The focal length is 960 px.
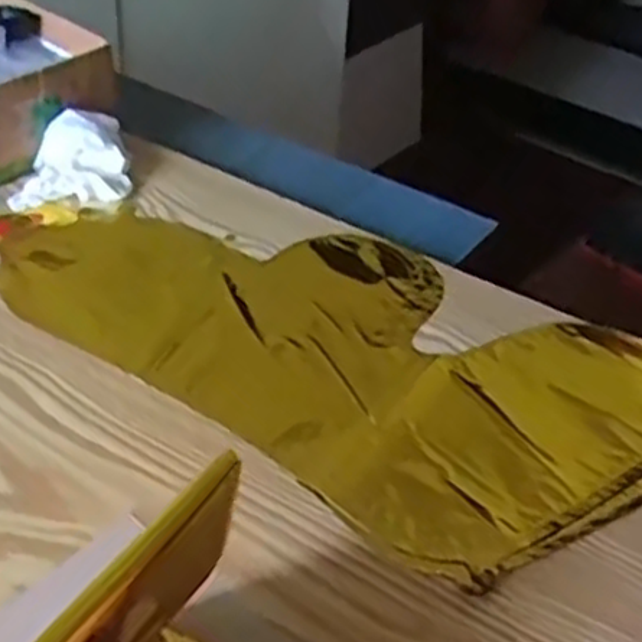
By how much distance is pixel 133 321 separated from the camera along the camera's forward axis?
0.560m

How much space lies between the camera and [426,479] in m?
0.470

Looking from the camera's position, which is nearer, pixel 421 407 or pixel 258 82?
pixel 421 407

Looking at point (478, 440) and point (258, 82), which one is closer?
point (478, 440)

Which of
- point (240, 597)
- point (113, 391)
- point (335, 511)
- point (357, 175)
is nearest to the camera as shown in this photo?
point (240, 597)

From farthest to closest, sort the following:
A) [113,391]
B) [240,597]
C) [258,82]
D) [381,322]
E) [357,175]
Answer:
[258,82], [357,175], [381,322], [113,391], [240,597]

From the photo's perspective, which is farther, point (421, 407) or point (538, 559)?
point (421, 407)

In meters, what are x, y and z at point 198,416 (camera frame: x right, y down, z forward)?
(-0.065, 0.050, 0.502)

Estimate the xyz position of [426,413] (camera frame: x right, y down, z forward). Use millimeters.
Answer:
(55, 48, 499)

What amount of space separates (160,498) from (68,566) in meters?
0.056

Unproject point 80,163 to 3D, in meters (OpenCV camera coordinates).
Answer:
(-0.168, -0.109, 0.665)

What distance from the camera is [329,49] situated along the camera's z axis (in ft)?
6.104

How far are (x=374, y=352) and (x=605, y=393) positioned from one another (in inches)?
5.05

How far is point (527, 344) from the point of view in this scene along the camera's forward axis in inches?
21.91

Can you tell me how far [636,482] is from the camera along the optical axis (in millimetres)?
480

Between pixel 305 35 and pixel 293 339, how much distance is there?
1.392 m

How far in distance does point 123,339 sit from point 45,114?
0.215 metres

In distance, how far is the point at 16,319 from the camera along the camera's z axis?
0.557m

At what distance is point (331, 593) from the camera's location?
1.383 feet

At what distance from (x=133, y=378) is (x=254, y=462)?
3.64 inches

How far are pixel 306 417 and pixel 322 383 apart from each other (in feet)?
0.089

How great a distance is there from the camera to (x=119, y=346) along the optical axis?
54.6 cm

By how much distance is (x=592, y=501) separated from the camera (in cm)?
46.9
